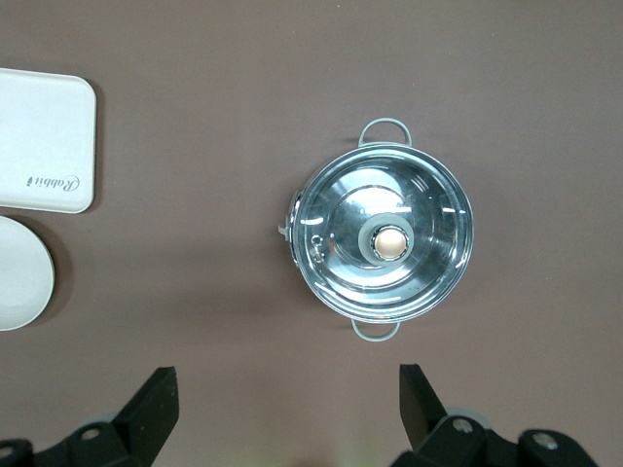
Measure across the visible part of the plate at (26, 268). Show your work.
Actual size ≈ 16.2 cm
Edge pixels: (27, 229), (27, 324)
Size in the image = 324 − 229 = 95 px
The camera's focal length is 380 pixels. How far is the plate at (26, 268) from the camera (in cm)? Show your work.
Distance = focal length × actual size ÷ size in the image = 380 × 16.2 ÷ 95 = 64.8 cm
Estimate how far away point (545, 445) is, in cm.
9.2
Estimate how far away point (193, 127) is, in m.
0.61
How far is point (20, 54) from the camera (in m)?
0.60
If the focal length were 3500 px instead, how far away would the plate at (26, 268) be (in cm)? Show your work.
Distance = focal length × actual size ÷ size in the image = 3500 × 16.2 ÷ 95 = 596.8 cm
